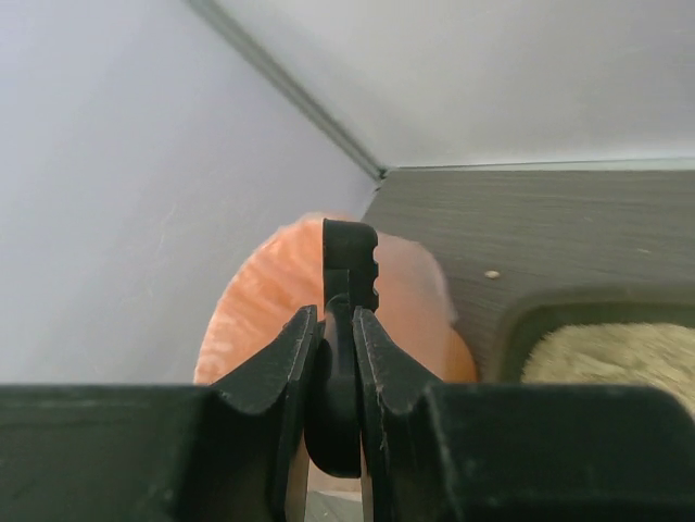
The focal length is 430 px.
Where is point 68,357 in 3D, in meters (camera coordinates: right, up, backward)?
(-0.424, -0.142, -0.657)

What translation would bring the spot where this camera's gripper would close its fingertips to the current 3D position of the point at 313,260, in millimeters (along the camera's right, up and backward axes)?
(-30, 24, -345)

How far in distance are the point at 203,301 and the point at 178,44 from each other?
0.424m

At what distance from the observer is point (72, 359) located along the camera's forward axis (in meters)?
0.661

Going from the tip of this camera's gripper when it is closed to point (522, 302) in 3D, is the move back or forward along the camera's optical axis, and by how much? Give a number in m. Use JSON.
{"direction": "forward", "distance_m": 0.237}

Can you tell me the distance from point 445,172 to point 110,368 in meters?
0.653

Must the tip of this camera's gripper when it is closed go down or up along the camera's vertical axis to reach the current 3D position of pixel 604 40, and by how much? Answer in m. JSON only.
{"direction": "up", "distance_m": 0.234}

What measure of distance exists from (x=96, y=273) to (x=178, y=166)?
0.212 m

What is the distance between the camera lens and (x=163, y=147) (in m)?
0.681

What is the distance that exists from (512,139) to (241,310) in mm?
443

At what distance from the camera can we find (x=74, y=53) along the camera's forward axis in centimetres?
59.3

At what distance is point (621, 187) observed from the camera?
0.500m

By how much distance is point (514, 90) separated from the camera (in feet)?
1.714

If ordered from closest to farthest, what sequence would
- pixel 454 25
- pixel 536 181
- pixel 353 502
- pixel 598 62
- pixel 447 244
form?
pixel 598 62 < pixel 454 25 < pixel 353 502 < pixel 536 181 < pixel 447 244

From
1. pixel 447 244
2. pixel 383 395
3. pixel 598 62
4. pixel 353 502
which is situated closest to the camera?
pixel 383 395

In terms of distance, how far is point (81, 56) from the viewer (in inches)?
23.56

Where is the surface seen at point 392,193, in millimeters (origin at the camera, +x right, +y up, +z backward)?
(98, 140, -823)

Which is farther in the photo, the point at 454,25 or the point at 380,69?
the point at 380,69

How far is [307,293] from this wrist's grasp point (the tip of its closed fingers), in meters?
0.389

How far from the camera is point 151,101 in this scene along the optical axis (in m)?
0.659

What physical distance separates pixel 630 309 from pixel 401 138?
1.617ft

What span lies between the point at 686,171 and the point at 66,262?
2.665ft

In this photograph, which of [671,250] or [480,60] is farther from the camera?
[480,60]

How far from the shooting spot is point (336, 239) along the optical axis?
20.4 centimetres

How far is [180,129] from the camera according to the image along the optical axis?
69.1cm

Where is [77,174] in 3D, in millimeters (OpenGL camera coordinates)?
(-388, 134, -621)

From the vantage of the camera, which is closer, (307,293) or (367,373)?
(367,373)
